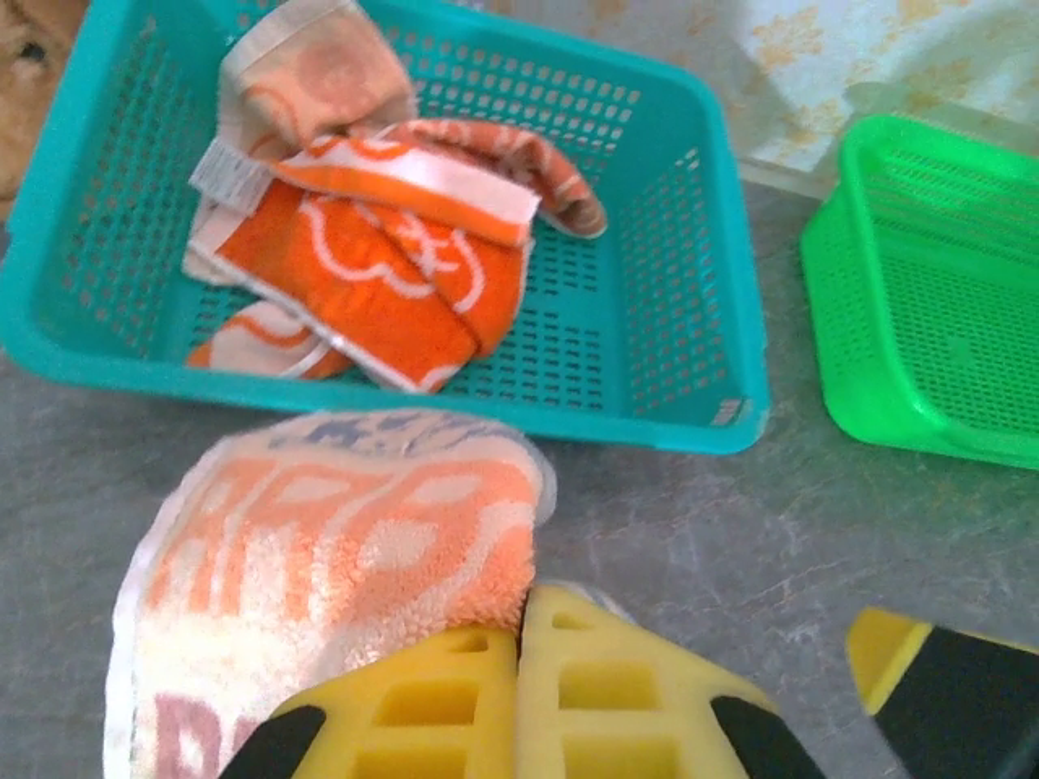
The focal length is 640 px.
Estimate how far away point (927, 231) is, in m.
0.559
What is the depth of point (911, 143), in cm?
48.7
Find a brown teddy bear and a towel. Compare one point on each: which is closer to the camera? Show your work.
Brown teddy bear: pixel (38, 28), depth ≈ 30.8 cm
Towel: pixel (413, 292), depth ≈ 37.0 cm
Comparison: 30.8 < 37.0
Answer: brown teddy bear
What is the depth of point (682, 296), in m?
0.395
